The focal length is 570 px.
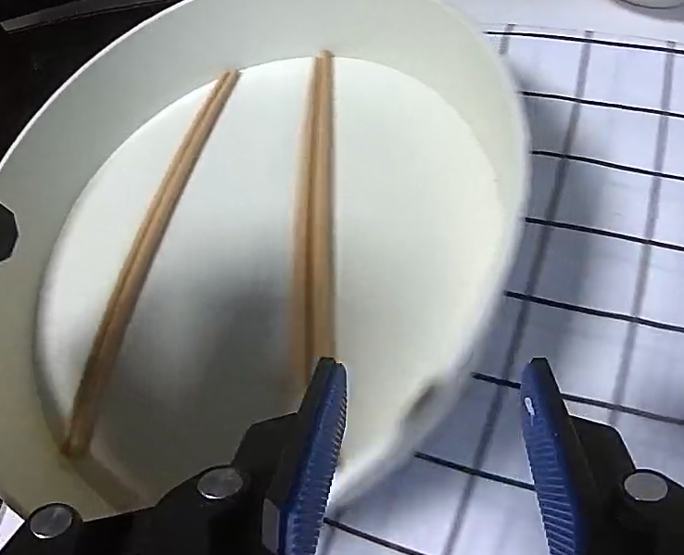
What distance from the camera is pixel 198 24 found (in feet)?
1.015

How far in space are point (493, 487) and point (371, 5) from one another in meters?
0.233

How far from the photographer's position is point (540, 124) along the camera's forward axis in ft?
0.902

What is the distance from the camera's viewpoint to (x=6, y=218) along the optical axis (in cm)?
16.3

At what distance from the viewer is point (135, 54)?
31.3cm

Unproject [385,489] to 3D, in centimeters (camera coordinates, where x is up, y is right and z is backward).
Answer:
(-8.6, 1.5, -21.9)

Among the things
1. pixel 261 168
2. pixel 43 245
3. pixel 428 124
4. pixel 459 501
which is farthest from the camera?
pixel 43 245

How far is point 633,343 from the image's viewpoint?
0.692 feet

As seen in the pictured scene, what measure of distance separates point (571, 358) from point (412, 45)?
166mm

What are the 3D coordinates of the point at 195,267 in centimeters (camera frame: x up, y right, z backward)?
(0.4, -7.3, -27.4)

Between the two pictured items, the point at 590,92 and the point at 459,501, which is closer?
the point at 459,501

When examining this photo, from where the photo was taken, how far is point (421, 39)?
10.03 inches

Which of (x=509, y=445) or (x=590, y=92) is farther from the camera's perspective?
(x=590, y=92)

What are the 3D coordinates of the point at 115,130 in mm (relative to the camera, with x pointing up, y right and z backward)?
(91, -147, -336)

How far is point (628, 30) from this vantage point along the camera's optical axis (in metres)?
0.293

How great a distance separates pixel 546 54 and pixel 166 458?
0.281 m

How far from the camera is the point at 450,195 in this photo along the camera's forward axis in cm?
24.5

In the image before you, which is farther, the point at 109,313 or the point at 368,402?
the point at 109,313

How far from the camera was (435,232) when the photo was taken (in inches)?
9.42

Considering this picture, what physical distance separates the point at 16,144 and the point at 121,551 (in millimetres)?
295

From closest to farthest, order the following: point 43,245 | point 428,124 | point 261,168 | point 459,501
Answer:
1. point 459,501
2. point 428,124
3. point 261,168
4. point 43,245

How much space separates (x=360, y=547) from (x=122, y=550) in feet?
0.521
